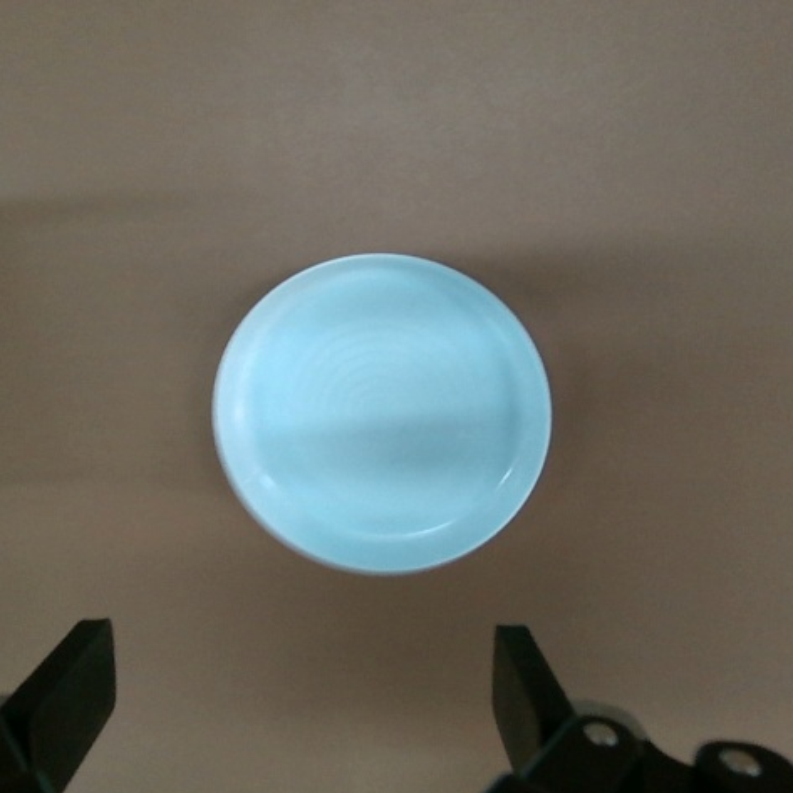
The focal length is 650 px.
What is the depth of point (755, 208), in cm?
31.5
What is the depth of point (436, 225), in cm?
33.6
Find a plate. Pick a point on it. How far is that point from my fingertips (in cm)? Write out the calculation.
Where the fingertips would meet: at (310, 641), depth ≈ 16.4 cm
Plate: at (379, 414), depth ≈ 36.2 cm
Ahead = object depth - fingertip depth = 36.2 - 16.4 = 19.8 cm
Right of the fingertips ≈ 2.6 cm
Down from the fingertips ≈ -5.4 cm
Distance = sqrt(ahead^2 + right^2 + down^2) = sqrt(19.8^2 + 2.6^2 + (-5.4)^2) = 20.7 cm
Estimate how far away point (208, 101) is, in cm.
33.1
